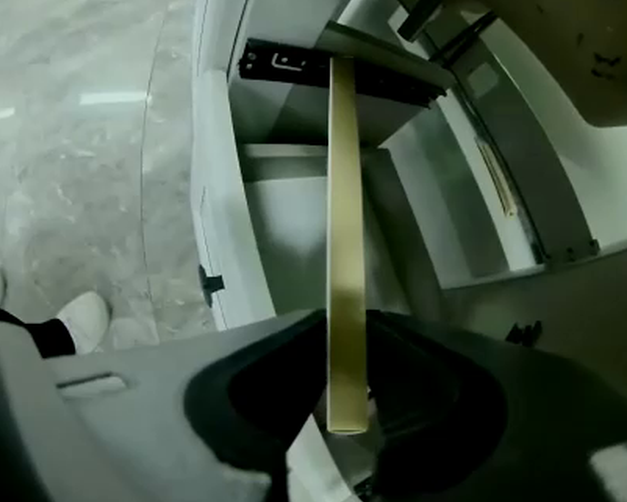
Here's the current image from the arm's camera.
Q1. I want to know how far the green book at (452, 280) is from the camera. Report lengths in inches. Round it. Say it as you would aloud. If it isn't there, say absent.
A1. absent

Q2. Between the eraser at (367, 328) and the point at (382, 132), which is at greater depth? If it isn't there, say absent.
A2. absent

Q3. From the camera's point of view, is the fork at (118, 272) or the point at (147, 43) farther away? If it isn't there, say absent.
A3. absent

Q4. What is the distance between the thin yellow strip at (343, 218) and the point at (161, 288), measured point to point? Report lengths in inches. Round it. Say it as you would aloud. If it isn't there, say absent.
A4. twenty-three inches

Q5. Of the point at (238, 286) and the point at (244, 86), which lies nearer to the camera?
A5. the point at (238, 286)

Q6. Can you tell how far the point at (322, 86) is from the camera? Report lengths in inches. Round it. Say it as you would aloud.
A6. six inches

